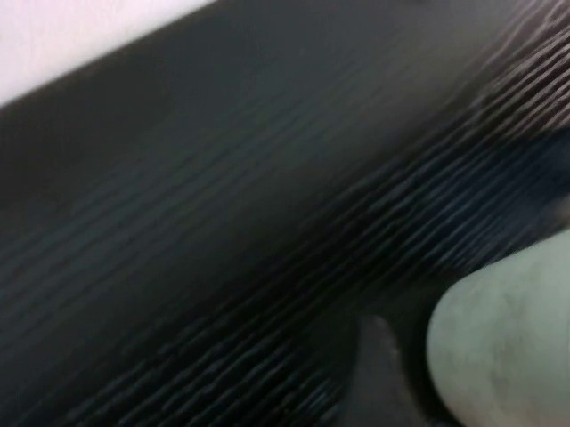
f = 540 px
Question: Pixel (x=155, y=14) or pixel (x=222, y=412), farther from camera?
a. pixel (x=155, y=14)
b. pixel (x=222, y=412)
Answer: a. pixel (x=155, y=14)

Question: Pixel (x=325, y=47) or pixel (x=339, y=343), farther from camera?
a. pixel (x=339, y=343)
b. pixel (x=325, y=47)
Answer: b. pixel (x=325, y=47)

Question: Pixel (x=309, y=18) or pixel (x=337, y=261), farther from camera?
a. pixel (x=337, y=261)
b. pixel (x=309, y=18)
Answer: b. pixel (x=309, y=18)

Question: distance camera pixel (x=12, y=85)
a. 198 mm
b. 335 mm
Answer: a. 198 mm

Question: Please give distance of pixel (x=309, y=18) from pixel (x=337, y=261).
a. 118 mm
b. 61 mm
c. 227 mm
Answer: a. 118 mm

